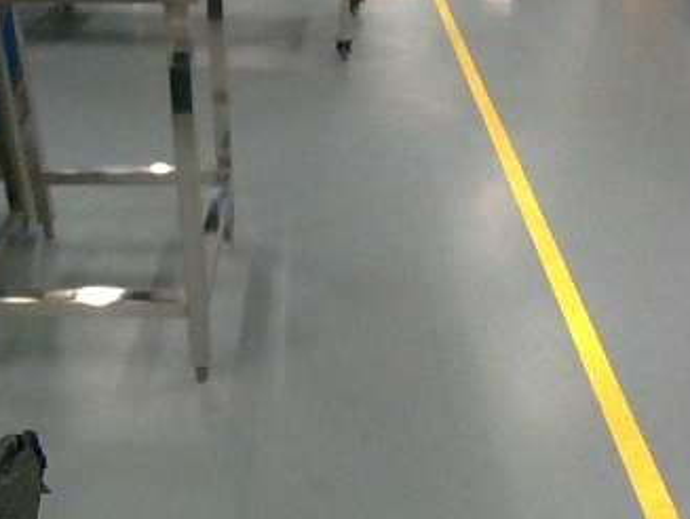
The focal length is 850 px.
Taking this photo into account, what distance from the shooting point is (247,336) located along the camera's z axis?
5.973ft

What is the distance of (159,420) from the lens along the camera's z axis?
5.176ft

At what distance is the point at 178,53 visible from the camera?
132.1 cm

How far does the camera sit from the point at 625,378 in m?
1.732

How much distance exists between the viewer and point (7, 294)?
1601mm

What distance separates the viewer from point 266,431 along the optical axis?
1564 millimetres

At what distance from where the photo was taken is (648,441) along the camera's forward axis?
1.569 meters

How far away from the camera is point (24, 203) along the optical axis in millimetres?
2108

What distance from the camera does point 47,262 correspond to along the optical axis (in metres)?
2.069
